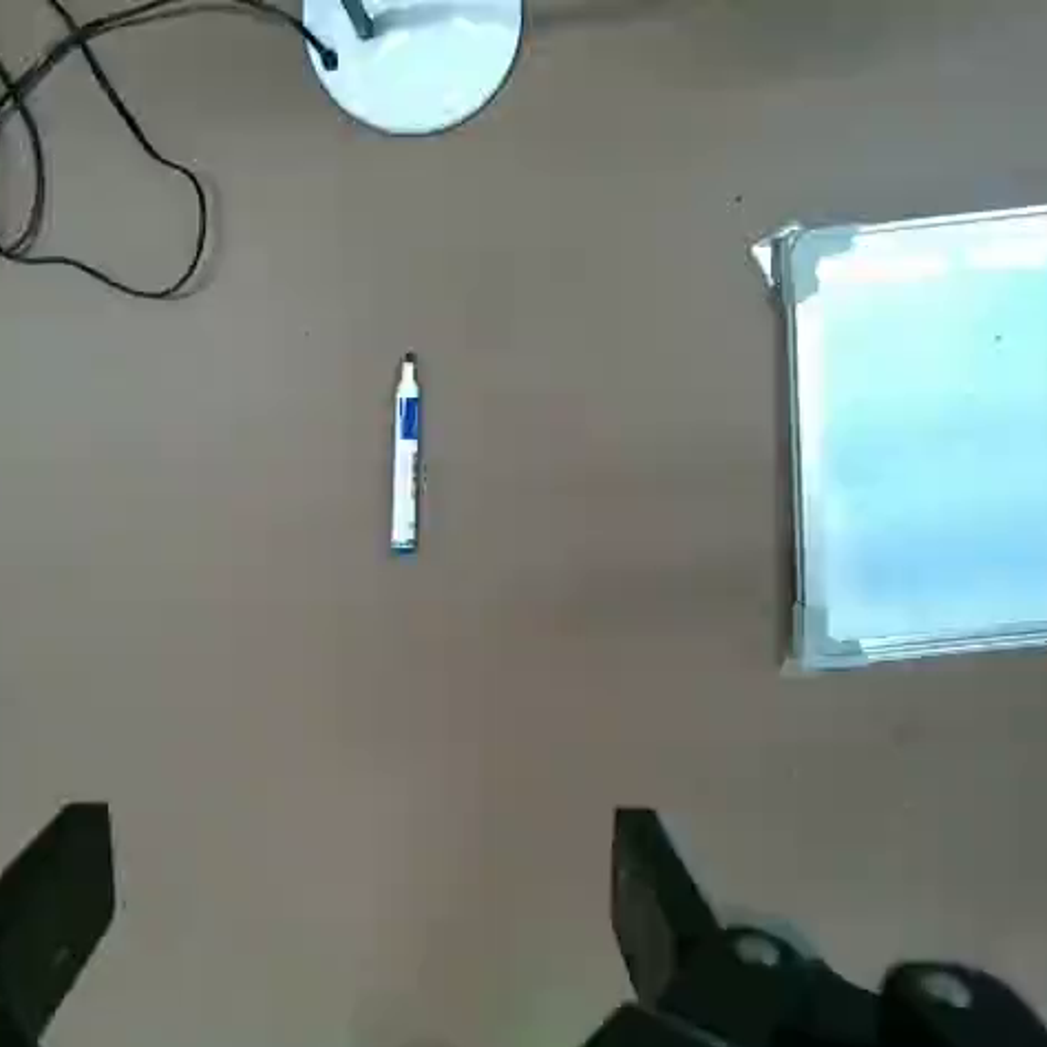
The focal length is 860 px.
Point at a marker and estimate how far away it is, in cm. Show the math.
Position in the image: (407, 456)
Edge pixels: (403, 553), (410, 354)
Apparent span = sqrt((410 - 403)^2 + (553 - 354)^2) = 199 px
Real span ≈ 13.6 cm
Distance = focal length * real span / apparent span = 860 * 13.6 / 199 = 58.8 cm
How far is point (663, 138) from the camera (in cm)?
55.5
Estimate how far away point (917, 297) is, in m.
0.558
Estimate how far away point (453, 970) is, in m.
0.653
